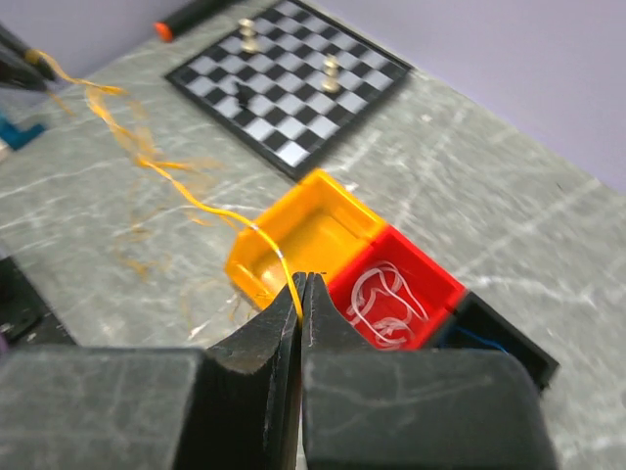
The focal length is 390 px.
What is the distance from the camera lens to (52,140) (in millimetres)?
628

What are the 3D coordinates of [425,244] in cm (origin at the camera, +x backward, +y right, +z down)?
(-55.2, 15.2, 1.6)

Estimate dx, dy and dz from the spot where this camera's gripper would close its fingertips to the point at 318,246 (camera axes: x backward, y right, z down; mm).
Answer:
(-397, 3, 0)

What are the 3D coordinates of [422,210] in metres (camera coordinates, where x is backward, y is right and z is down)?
(-0.576, 0.153, -0.034)

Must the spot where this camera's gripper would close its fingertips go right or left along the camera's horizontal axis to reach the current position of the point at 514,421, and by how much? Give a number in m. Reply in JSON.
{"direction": "right", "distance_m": 0.021}

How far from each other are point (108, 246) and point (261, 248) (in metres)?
0.225

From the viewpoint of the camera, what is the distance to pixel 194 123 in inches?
25.42

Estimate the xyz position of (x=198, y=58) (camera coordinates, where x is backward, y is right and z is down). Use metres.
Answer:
(-0.687, -0.220, -0.314)

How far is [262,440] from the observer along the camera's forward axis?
60 millimetres

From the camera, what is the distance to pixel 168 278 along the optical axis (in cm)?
52.5

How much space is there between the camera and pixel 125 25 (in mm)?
726

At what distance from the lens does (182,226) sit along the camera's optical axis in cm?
56.0

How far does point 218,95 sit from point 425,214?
15.57 inches

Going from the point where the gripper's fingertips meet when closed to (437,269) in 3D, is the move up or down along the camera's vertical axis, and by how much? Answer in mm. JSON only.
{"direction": "down", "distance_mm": 25}

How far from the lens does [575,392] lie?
1.528ft

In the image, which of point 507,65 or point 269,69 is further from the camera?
point 269,69

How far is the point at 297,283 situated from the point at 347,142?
530 millimetres

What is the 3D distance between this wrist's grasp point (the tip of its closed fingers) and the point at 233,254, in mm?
350

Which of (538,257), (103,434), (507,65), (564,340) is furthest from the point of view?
(507,65)

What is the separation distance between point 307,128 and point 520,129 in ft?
1.187

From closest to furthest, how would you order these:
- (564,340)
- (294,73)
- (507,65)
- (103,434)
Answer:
1. (103,434)
2. (564,340)
3. (507,65)
4. (294,73)

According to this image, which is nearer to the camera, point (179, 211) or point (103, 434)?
point (103, 434)

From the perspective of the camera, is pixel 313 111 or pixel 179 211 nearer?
pixel 179 211

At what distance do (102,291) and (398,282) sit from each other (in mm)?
400

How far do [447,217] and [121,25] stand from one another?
0.691m

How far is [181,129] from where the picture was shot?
0.640 metres

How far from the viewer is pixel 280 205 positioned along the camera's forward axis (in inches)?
19.21
